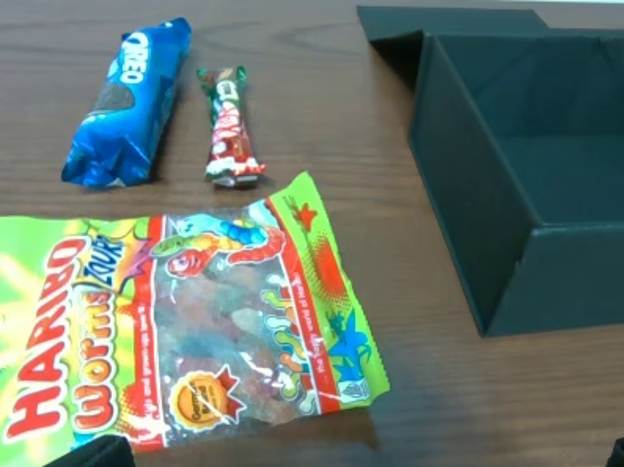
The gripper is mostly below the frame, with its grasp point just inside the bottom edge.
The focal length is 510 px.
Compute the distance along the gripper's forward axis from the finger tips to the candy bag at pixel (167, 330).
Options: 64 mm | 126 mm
126 mm
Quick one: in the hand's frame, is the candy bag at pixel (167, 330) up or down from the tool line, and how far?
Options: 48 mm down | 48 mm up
48 mm down
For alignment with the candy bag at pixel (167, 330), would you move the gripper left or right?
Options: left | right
left
